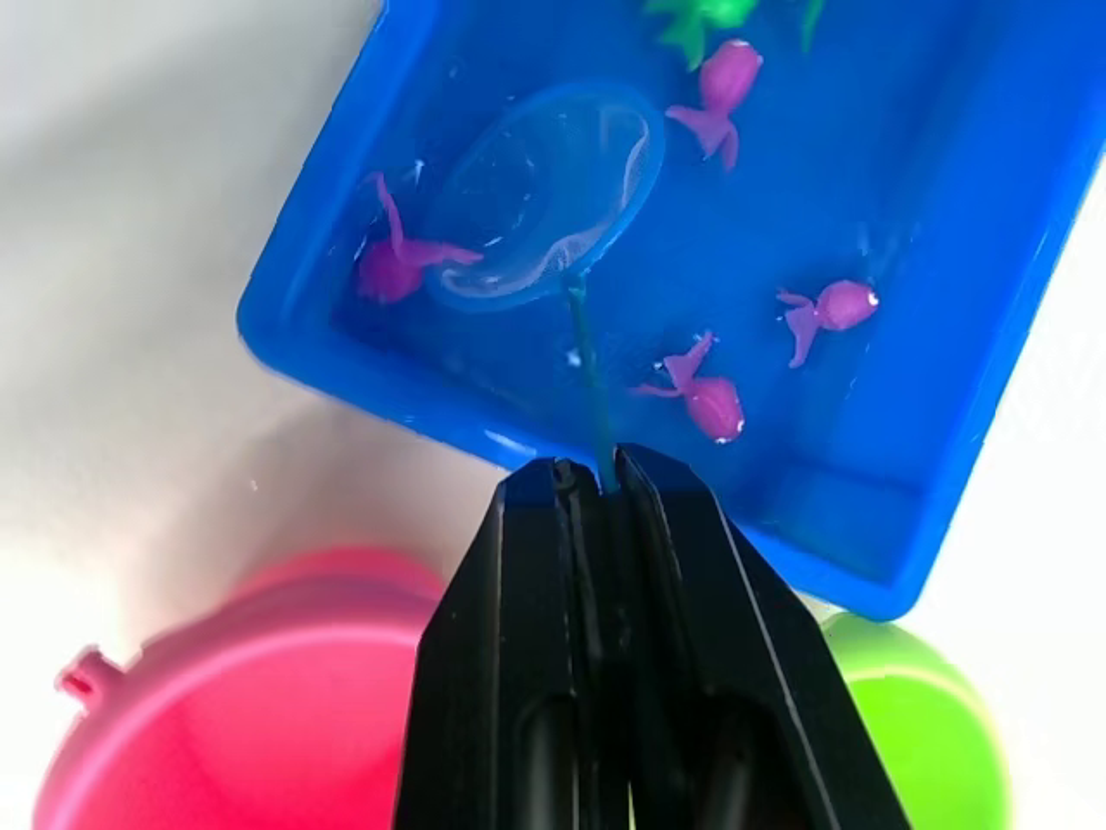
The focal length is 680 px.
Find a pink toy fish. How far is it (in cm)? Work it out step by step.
Pixel: (728, 76)
Opposite edges: (699, 140), (763, 58)
Span in pixels = √((763 - 699)² + (140 - 58)²) = 104 px
True span ≈ 3.6 cm
Distance from the camera = focal length × true span / span in pixels = 680 × 3.6 / 104 = 23.5 cm
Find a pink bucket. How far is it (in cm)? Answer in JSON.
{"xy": [294, 759], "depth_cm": 21.8}
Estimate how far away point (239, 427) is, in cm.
21.3
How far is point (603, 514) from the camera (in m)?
0.079
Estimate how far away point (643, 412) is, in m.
0.225
